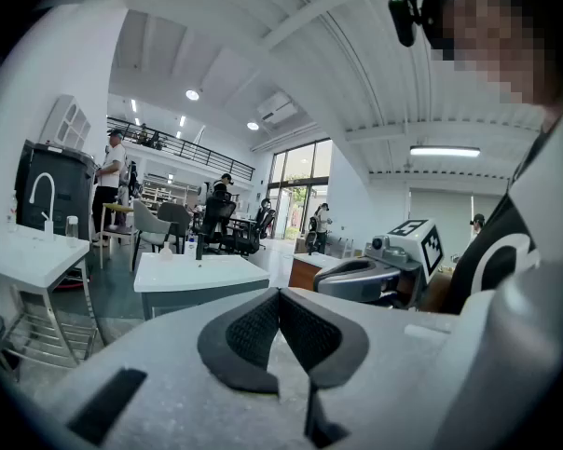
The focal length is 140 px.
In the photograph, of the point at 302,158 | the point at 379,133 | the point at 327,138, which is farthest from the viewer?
the point at 302,158

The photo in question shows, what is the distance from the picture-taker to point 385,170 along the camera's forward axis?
119.53 inches

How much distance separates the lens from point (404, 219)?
279.3cm

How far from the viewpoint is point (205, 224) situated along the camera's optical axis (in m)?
1.985

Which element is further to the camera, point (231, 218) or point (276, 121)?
point (276, 121)

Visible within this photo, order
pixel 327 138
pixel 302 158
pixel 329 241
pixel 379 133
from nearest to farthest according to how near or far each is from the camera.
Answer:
pixel 379 133 < pixel 329 241 < pixel 327 138 < pixel 302 158

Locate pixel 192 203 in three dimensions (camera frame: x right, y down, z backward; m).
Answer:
(-4.187, -0.985, -5.896)

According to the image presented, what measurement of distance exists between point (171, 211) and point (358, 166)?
11.680 ft

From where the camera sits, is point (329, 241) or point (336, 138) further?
point (329, 241)

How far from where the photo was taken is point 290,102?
4.122 m

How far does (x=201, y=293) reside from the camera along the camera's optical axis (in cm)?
56.9

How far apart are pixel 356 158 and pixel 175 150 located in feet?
21.636

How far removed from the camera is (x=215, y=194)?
1.975m

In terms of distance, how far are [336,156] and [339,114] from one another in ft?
8.858

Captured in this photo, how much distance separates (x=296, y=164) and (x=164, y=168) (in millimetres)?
5819

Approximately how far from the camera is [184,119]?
463.8cm

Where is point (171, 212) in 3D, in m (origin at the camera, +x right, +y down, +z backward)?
(-1.361, -0.139, -1.461)

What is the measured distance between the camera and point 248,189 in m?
7.149

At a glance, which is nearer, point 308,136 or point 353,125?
point 353,125

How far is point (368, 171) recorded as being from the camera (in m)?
3.369

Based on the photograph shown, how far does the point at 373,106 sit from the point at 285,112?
434.5cm

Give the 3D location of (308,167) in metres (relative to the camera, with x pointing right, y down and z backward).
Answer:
(1.085, -2.342, -5.381)

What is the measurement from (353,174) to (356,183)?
0.287 metres
